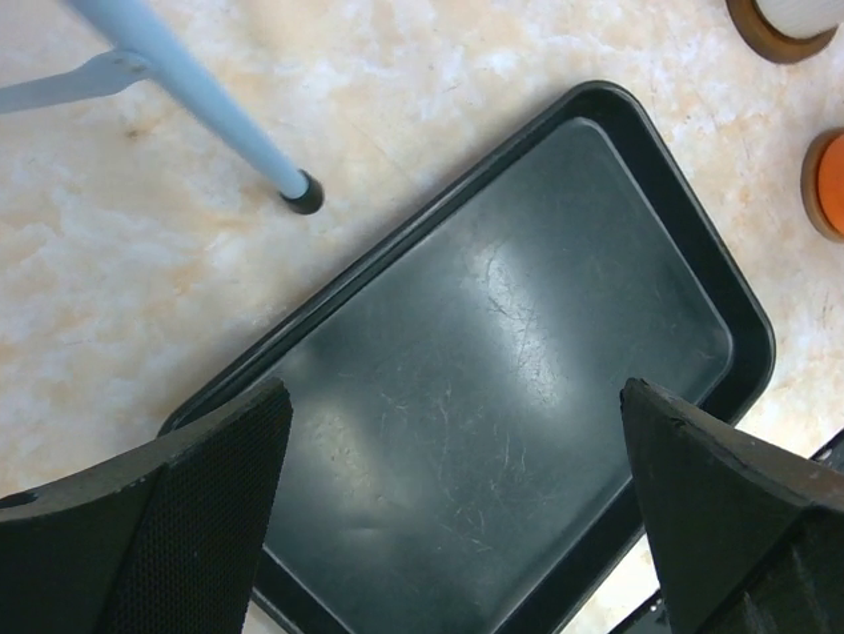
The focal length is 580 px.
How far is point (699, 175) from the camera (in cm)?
39.7
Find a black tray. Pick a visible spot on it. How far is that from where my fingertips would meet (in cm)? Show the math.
Where the fingertips would meet: pixel (455, 394), depth ~ 14.9 cm
Black tray: pixel (553, 287), depth ~ 35.6 cm
Forward = object depth - fingertip depth = 35.6 - 14.9 = 20.7 cm
Right of the fingertips ~ 6.0 cm
Down from the fingertips ~ -3.9 cm
Total distance = sqrt(forward**2 + right**2 + down**2) = sqrt(20.7**2 + 6.0**2 + (-3.9)**2) = 21.9 cm
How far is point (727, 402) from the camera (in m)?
0.393
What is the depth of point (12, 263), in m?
0.255
